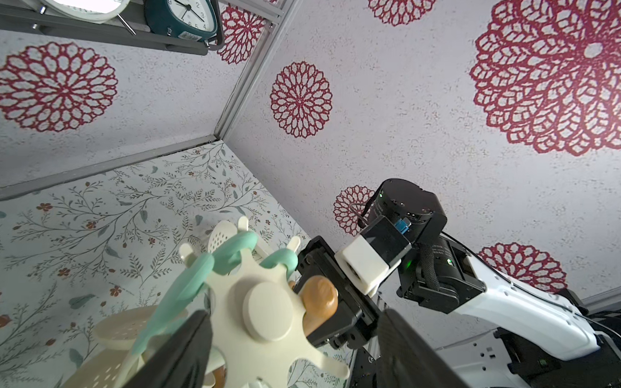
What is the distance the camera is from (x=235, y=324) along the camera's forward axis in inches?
4.17

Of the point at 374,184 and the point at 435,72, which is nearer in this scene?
the point at 435,72

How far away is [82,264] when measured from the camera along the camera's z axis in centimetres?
40.2

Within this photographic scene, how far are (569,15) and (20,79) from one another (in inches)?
36.36

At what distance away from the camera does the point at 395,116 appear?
641mm

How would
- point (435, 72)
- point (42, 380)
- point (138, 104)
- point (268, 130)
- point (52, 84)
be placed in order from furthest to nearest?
point (268, 130) → point (435, 72) → point (138, 104) → point (52, 84) → point (42, 380)

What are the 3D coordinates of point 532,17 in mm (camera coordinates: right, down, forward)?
(434, -324, 481)

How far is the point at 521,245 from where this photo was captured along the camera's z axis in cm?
63.1

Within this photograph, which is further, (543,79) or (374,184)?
(374,184)

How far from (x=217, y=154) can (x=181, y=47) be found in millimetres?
431

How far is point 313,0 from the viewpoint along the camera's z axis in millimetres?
618

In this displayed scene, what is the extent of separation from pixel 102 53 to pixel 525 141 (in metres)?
0.847

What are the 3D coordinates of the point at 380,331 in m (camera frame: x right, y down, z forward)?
(0.027, 0.049, 0.096)

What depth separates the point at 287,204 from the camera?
88.1cm

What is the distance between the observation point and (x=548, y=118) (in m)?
0.529

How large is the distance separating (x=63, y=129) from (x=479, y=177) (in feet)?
2.911

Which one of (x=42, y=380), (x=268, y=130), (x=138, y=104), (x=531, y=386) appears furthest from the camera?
(x=268, y=130)

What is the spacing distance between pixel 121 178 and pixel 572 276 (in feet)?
3.540

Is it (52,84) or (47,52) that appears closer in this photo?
(47,52)

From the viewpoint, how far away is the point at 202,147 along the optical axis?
747mm

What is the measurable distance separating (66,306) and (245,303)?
17.48 inches

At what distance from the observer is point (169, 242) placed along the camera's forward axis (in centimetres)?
51.0

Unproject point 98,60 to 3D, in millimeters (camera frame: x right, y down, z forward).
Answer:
(-352, -208, 381)
